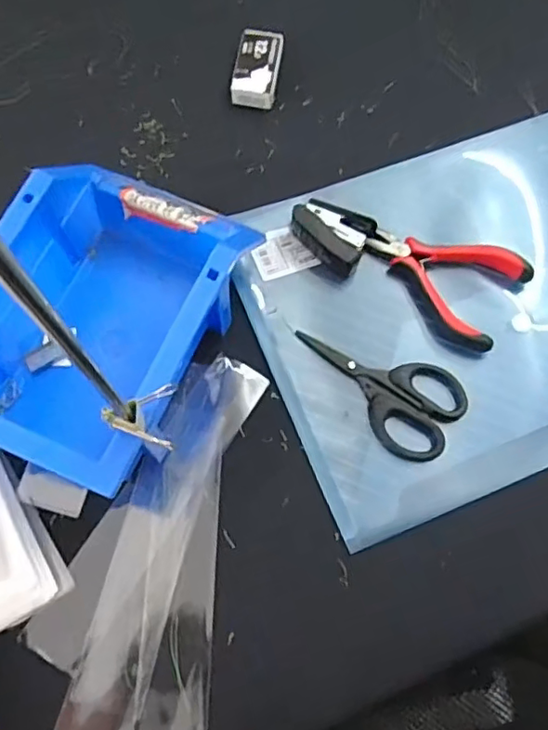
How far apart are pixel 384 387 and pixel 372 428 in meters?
0.027

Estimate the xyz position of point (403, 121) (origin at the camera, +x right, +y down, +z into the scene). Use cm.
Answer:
(10.0, -18.8, 45.3)

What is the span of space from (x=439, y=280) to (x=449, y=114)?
0.148 m

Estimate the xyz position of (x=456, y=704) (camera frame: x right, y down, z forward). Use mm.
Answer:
(134, 249, 431)

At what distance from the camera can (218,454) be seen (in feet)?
1.195

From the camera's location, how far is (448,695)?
1.442 ft

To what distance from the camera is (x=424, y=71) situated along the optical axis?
46.9 centimetres

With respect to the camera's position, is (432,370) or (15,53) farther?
(15,53)

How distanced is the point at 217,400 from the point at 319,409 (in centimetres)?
6.5

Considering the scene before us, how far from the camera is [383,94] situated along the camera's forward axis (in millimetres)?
460

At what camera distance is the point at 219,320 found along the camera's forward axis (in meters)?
0.383

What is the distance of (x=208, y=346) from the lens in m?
0.384

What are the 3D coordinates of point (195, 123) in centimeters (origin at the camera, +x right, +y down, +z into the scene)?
(-6.0, -18.4, 44.7)

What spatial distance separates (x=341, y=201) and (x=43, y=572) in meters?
0.318

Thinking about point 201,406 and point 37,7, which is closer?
point 201,406

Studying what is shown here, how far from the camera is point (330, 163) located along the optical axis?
44.1 centimetres

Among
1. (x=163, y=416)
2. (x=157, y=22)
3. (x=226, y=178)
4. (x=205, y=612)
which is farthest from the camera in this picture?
(x=157, y=22)

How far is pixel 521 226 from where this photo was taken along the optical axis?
42.4 cm

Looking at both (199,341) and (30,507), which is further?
(199,341)

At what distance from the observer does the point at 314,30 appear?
478mm

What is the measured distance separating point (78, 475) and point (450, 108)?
38.7 centimetres

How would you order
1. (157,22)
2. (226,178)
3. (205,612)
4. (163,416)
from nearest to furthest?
(205,612)
(163,416)
(226,178)
(157,22)

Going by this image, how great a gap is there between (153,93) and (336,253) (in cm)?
20.4
